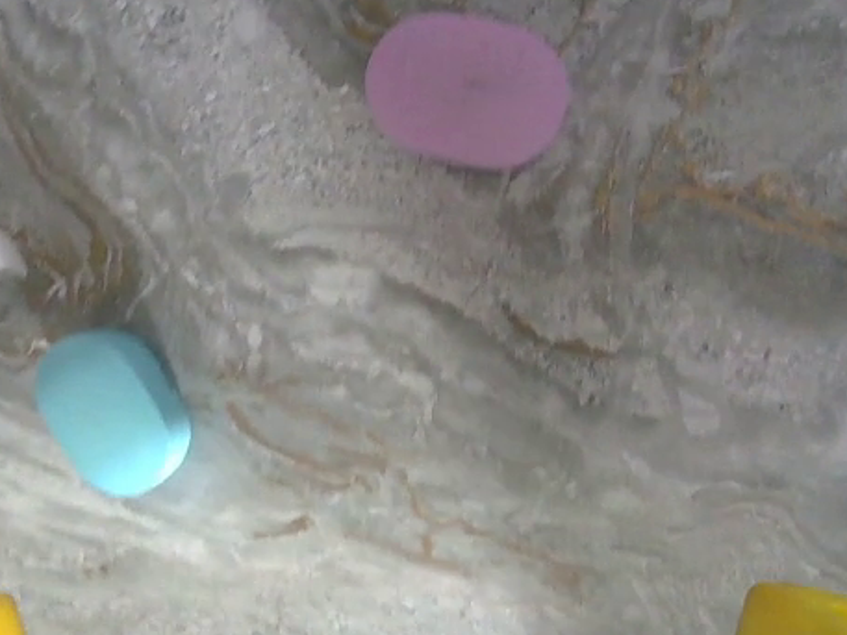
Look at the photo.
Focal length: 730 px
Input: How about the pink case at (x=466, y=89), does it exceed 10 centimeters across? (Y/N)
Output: N
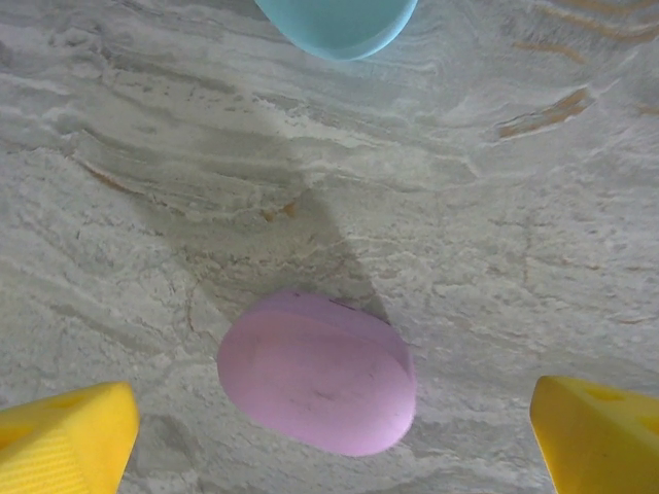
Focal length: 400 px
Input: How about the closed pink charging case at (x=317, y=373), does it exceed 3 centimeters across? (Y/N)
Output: Y
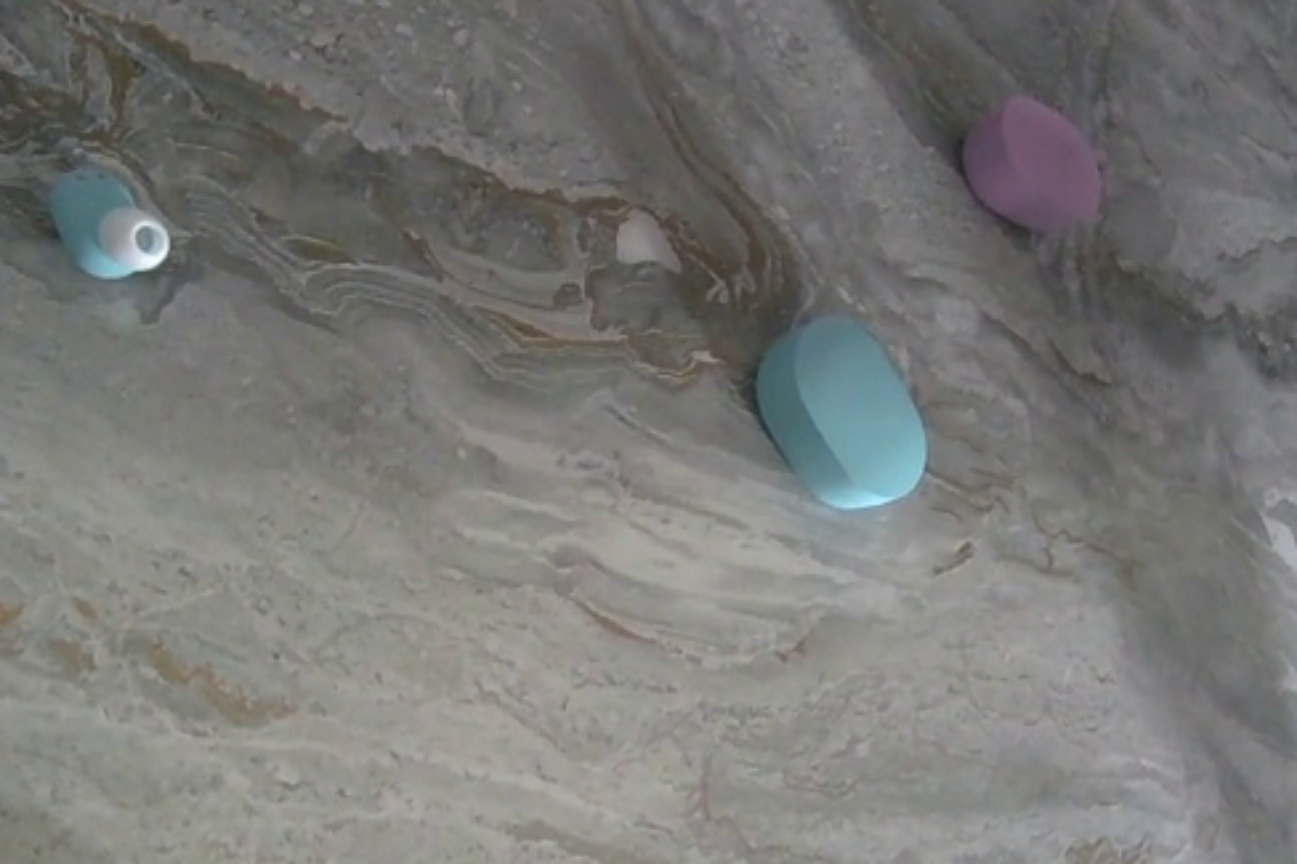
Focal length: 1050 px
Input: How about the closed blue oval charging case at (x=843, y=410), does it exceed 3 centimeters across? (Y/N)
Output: Y
